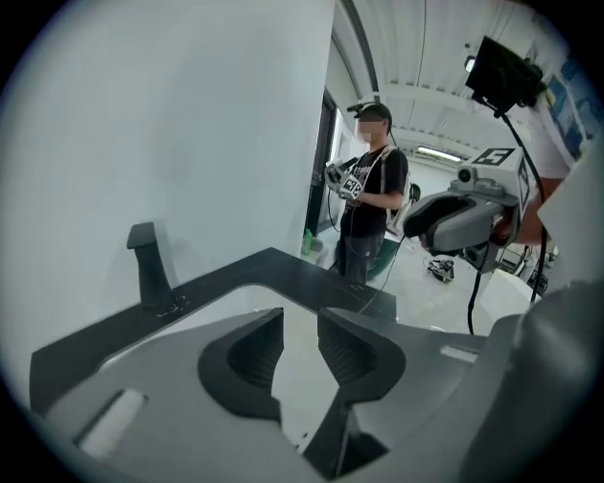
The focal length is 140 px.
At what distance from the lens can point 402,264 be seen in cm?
233.8

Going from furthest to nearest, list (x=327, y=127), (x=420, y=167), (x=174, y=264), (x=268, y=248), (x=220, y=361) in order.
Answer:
(x=420, y=167) → (x=327, y=127) → (x=268, y=248) → (x=174, y=264) → (x=220, y=361)

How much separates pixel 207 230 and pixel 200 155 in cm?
18.3

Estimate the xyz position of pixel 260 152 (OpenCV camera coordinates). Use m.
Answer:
(-0.132, -0.280, 0.404)

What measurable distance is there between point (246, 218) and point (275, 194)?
15.5 centimetres

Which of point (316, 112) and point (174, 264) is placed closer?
point (174, 264)

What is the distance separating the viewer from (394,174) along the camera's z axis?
23.22 inches

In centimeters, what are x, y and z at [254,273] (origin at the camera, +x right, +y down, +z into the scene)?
(-13.9, 9.4, 40.7)

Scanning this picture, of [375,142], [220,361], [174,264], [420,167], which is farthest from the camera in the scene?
[420,167]

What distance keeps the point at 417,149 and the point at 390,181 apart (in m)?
3.724

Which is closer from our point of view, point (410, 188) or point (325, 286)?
point (325, 286)

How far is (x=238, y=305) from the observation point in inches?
13.38

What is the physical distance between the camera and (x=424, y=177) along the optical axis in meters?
2.754

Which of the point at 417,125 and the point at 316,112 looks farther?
the point at 417,125

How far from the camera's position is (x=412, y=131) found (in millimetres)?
2214

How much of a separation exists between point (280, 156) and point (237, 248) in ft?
1.188

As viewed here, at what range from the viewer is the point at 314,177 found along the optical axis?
51.84 inches

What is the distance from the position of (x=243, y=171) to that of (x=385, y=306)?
0.555 metres

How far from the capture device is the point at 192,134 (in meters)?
0.223

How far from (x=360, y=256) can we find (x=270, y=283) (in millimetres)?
659

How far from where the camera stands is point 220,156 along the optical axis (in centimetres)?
30.2

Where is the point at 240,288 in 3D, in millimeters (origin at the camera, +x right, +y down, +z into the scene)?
(-160, 123, 348)

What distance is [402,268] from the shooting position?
2196mm
